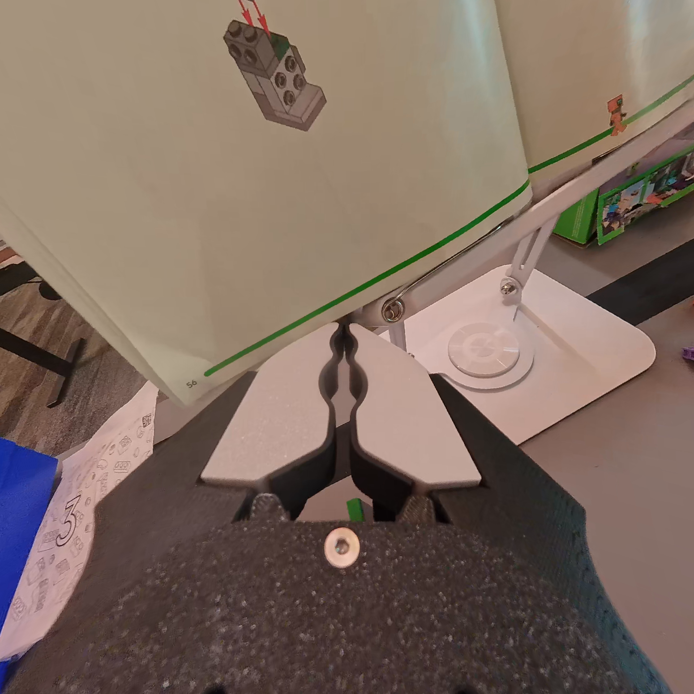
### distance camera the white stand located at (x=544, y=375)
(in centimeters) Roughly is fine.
25 centimeters

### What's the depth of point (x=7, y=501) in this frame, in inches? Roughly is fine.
12 inches

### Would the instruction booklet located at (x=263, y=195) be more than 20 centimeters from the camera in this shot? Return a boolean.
false

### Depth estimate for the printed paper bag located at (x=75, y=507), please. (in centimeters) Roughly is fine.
28 centimeters

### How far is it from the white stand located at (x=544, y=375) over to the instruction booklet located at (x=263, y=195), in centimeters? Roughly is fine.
27 centimeters

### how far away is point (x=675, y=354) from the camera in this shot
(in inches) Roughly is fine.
9 inches

